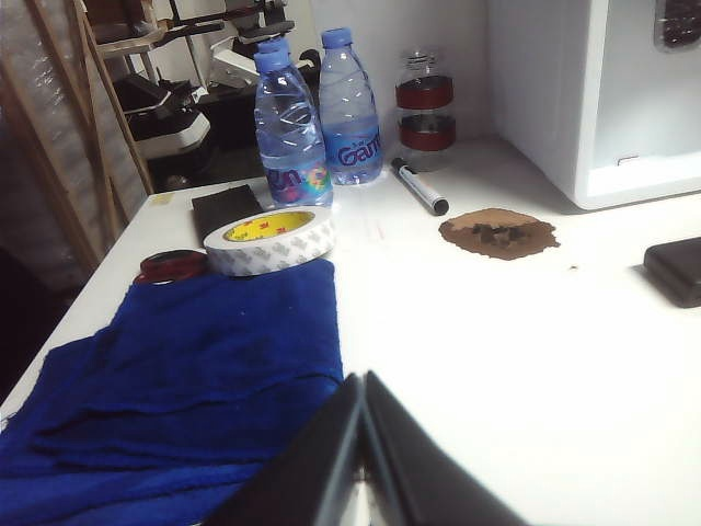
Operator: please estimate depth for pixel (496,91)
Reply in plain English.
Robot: It's about 0.614 m away.
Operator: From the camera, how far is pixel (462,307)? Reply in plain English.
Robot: The camera is 0.371 m from pixel (462,307).
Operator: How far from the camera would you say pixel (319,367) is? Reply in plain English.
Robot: It's roughly 0.321 m from the lens.
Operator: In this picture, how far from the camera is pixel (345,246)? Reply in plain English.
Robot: About 0.478 m.
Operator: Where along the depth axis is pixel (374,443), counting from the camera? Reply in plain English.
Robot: That's 0.076 m.
